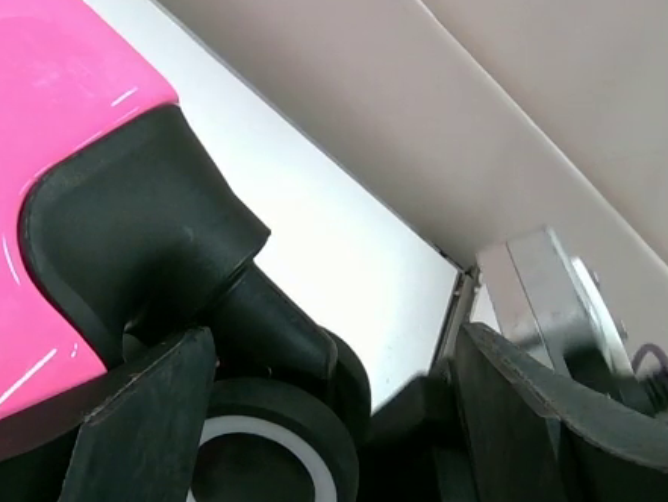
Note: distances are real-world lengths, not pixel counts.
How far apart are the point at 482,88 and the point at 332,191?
153 millimetres

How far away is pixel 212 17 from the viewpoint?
0.535 meters

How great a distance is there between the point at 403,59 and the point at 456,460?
15.52 inches

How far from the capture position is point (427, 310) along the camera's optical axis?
0.531 metres

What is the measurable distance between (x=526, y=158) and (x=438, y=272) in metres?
0.132

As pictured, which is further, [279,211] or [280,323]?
[279,211]

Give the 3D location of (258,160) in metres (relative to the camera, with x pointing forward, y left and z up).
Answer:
(0.490, 0.062, 0.074)

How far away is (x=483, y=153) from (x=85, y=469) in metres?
0.492

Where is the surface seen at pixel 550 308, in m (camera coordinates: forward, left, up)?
(0.148, -0.055, -0.015)

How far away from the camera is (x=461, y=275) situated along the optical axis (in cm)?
58.4

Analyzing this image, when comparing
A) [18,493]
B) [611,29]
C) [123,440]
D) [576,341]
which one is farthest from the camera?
[611,29]

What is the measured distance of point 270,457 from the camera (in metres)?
0.150

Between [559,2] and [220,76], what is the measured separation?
275 mm

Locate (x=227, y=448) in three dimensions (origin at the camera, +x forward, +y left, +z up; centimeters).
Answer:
(15.1, 2.7, -5.0)

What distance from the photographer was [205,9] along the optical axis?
53.3 centimetres

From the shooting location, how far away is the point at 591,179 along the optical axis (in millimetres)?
507

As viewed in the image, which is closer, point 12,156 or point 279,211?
point 12,156

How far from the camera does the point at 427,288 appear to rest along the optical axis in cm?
54.4

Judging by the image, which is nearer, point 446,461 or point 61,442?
point 61,442

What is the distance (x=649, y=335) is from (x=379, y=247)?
0.311 meters

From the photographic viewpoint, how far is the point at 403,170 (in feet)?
1.868

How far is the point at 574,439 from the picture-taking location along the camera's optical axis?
72 millimetres

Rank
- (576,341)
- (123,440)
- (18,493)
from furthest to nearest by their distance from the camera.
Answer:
(576,341), (123,440), (18,493)
